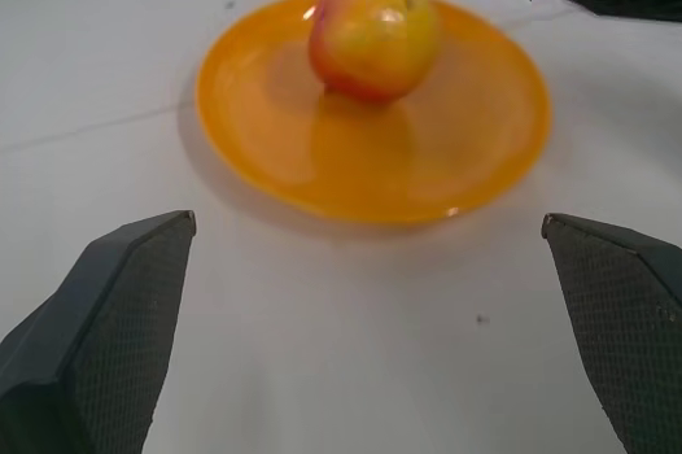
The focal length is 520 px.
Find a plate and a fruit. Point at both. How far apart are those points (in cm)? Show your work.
Plate: pixel (480, 155), depth ≈ 27.4 cm
Fruit: pixel (374, 30), depth ≈ 26.0 cm
Offset in the image plane ≈ 8.5 cm
Depth offset = 27.4 − 26.0 = 1.4 cm
Distance = √(offset in the image plane² + depth offset²) = √(8.5² + 1.4²) = 8.6 cm
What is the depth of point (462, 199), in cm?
24.8
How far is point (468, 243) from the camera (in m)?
0.241
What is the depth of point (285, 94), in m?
0.305
